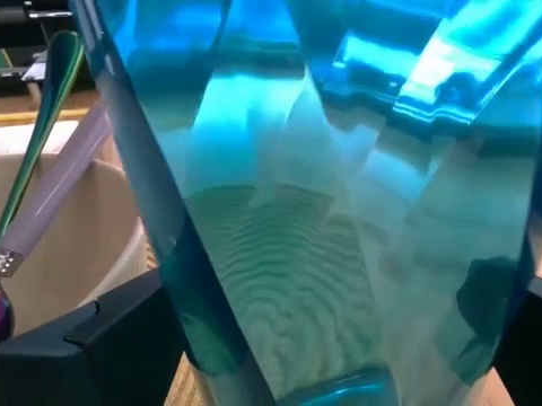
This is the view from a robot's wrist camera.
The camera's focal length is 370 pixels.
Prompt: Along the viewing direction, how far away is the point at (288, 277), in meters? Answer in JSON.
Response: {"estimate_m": 0.06}

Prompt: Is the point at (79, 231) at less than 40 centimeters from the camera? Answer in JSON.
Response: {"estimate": true}

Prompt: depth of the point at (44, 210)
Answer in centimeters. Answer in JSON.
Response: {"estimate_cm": 17}

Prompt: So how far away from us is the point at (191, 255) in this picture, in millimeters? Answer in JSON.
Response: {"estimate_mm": 65}

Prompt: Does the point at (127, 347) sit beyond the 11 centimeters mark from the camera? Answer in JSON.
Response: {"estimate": false}

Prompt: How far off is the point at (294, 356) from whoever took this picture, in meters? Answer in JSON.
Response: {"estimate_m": 0.07}

